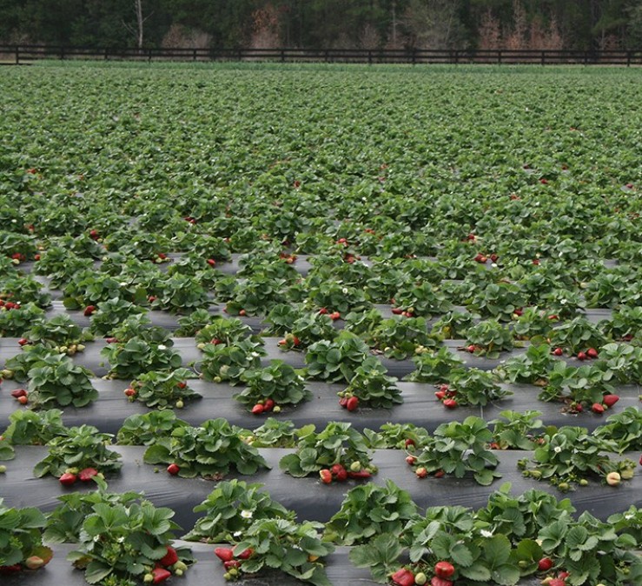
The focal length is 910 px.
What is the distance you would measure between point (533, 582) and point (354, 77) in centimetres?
3379

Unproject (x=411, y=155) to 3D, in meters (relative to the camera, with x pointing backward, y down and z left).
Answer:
(-15.17, -2.29, -1.50)

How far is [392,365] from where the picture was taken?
6.29m

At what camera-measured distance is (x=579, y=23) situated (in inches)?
2908

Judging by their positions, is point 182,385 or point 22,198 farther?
point 22,198

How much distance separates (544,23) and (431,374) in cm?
7215

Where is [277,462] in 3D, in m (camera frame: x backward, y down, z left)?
(-4.86, 0.91, 0.23)

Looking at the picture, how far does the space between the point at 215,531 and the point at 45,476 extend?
41.5 inches

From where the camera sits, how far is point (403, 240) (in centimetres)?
904

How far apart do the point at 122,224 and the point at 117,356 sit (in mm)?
4207

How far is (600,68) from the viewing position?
4506cm

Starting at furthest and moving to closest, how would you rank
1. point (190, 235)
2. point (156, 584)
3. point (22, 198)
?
point (22, 198), point (190, 235), point (156, 584)

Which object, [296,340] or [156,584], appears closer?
[156,584]

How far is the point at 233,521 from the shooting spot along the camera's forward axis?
412cm

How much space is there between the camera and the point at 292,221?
10.0 metres

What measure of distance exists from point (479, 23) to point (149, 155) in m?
64.4

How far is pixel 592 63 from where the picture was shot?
161 feet

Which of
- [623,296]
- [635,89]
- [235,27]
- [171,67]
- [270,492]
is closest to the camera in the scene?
[270,492]

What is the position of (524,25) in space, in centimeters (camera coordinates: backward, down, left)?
(-7112, -2082, -1584)

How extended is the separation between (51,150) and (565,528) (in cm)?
1281

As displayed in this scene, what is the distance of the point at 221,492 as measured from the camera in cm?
413

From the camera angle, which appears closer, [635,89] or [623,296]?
[623,296]

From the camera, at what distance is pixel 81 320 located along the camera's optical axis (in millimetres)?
7152
